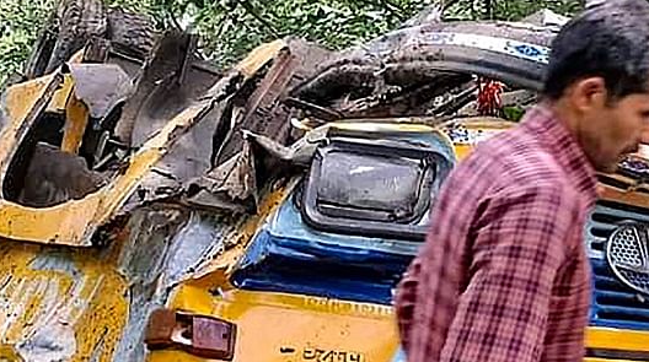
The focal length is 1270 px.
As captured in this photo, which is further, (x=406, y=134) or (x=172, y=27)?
(x=172, y=27)

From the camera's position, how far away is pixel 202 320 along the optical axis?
10.9 feet

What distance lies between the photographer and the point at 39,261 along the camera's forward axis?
4.06 metres

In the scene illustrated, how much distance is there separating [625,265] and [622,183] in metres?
0.23

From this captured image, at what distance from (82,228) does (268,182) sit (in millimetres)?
651

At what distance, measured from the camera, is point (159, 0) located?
9.52m

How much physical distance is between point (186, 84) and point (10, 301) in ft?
4.22

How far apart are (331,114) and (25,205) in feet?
4.39

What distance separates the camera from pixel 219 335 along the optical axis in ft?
10.8

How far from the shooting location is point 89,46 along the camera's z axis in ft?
19.6

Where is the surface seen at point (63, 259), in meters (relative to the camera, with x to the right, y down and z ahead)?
(-0.81, 0.25, 3.99)

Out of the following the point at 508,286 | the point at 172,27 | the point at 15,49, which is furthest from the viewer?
the point at 15,49

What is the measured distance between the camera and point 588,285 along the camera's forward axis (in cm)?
195

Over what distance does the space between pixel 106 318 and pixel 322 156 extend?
77 cm

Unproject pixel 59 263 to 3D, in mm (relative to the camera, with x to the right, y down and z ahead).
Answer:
(-825, 257, 3989)

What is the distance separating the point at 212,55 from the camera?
28.0 feet

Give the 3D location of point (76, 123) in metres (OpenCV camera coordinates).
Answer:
(-0.98, -0.23, 5.07)

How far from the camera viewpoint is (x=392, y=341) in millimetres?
3334

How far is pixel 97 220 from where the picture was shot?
380 cm

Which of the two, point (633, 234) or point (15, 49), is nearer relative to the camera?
point (633, 234)

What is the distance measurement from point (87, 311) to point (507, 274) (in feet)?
7.05

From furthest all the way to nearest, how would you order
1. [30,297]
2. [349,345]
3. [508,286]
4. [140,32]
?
[140,32], [30,297], [349,345], [508,286]

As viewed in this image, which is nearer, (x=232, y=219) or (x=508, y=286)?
(x=508, y=286)
